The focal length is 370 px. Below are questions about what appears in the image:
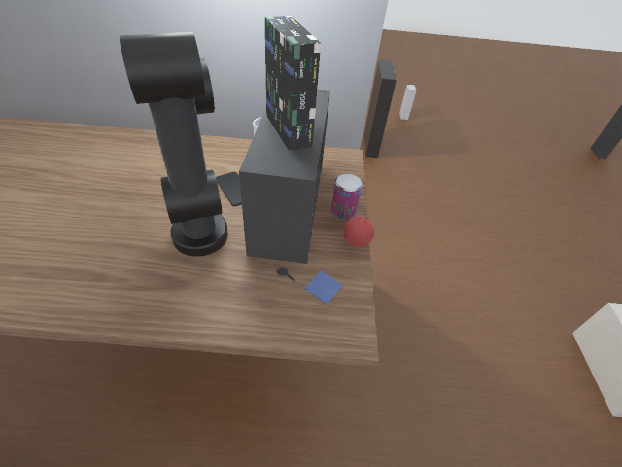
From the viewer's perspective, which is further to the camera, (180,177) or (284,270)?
(284,270)

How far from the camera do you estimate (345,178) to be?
0.992 metres

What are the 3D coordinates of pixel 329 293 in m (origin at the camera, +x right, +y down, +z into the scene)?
(0.044, 0.140, 0.859)

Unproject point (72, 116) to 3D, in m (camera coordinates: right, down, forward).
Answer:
(-0.941, -0.462, 1.444)

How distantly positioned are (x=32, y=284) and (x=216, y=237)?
0.414 metres

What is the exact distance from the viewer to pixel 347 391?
1518 mm

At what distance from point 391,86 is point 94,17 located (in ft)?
5.505

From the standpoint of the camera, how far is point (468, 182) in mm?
2583

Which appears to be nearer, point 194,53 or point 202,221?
point 194,53

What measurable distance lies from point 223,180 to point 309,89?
49.2cm

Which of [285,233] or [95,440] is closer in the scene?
[285,233]

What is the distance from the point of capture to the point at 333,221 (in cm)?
103.2

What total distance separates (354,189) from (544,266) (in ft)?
5.506

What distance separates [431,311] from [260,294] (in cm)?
123.0

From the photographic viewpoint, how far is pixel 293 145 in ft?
2.601

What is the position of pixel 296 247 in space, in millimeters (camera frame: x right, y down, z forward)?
(-34, 34, 880)

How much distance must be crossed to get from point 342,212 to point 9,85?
1356mm

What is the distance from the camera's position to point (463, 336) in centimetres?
173.5

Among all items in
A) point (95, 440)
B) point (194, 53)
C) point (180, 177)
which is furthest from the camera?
point (95, 440)

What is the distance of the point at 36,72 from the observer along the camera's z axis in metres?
1.324

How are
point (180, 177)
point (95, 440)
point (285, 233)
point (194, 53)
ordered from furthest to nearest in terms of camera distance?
point (95, 440) → point (285, 233) → point (180, 177) → point (194, 53)

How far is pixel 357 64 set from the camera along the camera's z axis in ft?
4.071

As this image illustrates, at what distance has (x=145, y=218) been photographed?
0.990 m
